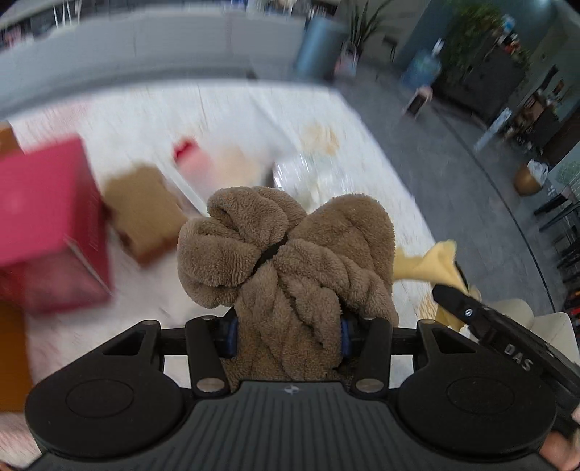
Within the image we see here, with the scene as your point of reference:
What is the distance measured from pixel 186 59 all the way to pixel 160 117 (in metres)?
1.30

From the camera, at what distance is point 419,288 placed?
13.04 inches

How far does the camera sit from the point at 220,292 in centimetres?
12.2

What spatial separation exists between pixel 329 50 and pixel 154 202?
155.4cm

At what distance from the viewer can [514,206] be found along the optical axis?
1599 mm

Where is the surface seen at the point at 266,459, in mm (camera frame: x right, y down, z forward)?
(-5, 43, 41)

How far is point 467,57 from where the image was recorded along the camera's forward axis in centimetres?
163.0

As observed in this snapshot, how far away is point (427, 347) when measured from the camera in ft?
0.24

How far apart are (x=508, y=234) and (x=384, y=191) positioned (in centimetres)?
156.2

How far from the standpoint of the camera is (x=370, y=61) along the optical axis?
1896 mm

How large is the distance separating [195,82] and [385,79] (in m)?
2.09

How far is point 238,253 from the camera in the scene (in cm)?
11.5

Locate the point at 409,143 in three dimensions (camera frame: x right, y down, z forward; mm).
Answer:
(686, -573, 1381)

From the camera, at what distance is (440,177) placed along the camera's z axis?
1307 millimetres

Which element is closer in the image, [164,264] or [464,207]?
[164,264]

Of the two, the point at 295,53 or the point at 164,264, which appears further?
the point at 295,53

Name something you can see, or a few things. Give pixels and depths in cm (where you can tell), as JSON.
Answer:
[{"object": "bunched brown fleece towel", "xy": [286, 250]}, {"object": "white rug", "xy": [232, 120], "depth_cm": 28.7}, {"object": "pink box", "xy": [47, 217]}, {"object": "brown cardboard box", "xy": [145, 214], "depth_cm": 22.9}]

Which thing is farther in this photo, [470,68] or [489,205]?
[470,68]
